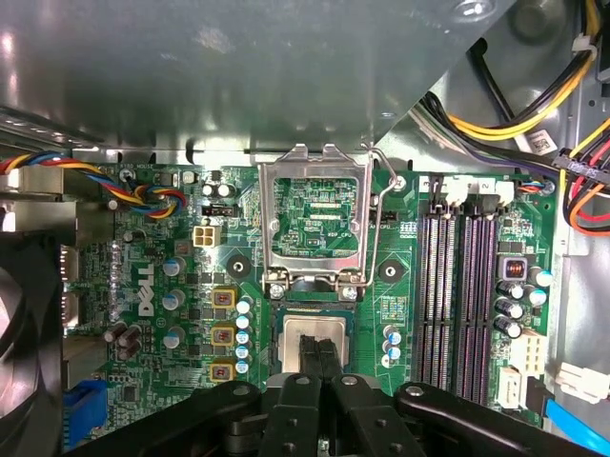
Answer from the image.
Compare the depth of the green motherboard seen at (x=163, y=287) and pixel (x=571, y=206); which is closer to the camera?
Pixel (x=571, y=206).

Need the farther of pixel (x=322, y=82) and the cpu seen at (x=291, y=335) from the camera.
The cpu seen at (x=291, y=335).

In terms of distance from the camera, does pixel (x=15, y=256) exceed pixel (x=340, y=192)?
Nope.

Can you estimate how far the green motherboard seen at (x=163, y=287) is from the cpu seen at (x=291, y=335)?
7 cm.

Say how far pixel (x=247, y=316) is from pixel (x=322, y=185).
7 cm.

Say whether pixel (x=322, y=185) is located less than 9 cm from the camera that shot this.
Nope.

